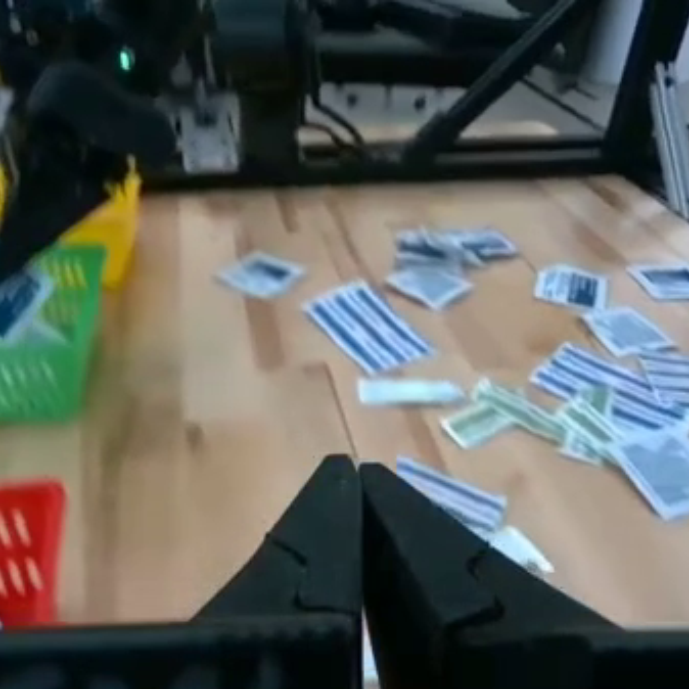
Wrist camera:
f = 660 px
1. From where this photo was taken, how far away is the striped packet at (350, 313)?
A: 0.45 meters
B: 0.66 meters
A
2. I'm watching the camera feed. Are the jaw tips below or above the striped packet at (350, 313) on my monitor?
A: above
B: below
B
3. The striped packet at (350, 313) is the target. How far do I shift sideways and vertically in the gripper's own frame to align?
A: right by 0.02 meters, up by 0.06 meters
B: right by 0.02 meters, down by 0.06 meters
B
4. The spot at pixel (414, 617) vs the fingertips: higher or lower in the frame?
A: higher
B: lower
B
